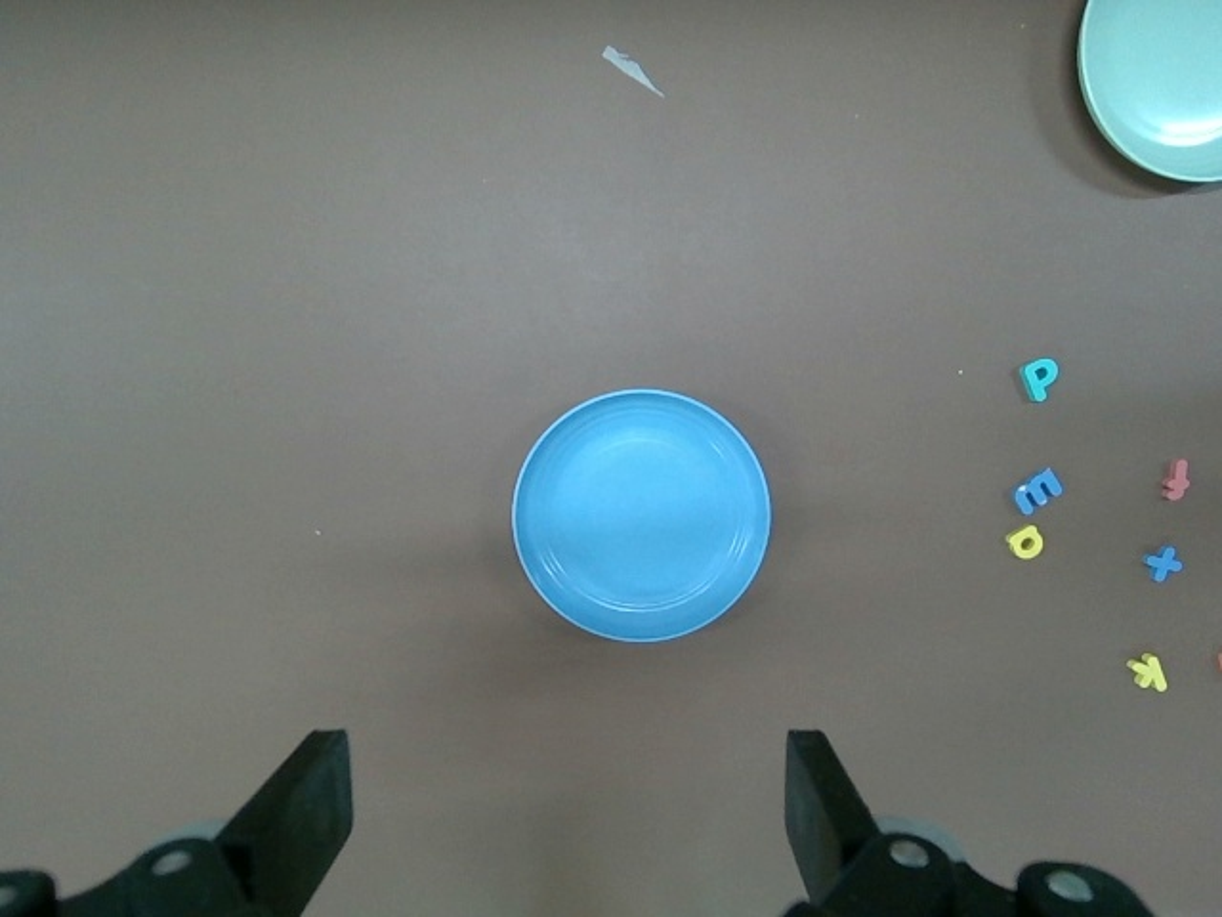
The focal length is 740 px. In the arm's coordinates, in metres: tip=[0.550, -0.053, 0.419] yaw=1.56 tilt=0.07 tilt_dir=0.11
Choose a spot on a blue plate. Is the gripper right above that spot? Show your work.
Blue plate: pixel (642, 514)
Going straight down, the gripper lands at: (599, 461)
Gap right in the image ≈ 0.032 m
Gap up in the image ≈ -0.043 m
Image right, in the arm's axes = (cos(yaw), sin(yaw)) = (cos(1.56), sin(1.56)) = (0.011, 1.000)
Image up, in the arm's axes = (-sin(yaw), cos(yaw)) = (-1.000, 0.011)
Move = gap right · image right + gap up · image up = 0.032 · (0.011, 1.000) + (-0.043) · (-1.000, 0.011) = (0.043, 0.032) m
New position = tip + move = (0.550, -0.053) + (0.043, 0.032) = (0.593, -0.021) m
Length of the move = √(0.043² + 0.032²) = 0.054 m
Lined up (within 0.02 m)? 0.054 ≥ 0.02, so no
